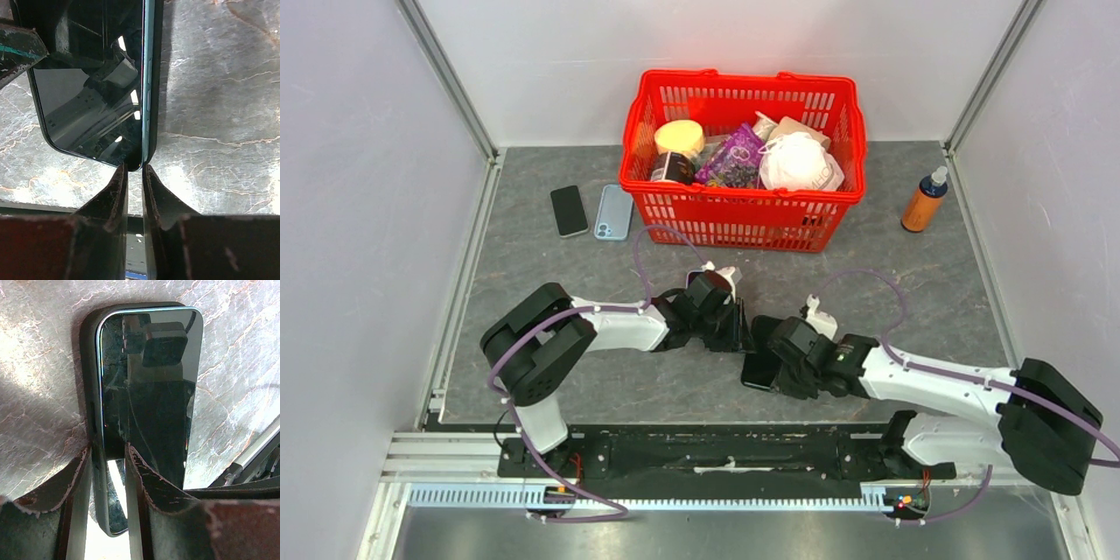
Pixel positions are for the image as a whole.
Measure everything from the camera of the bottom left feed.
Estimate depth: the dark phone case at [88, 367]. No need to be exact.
~5 in.
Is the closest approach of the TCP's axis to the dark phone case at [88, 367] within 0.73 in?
Nope.
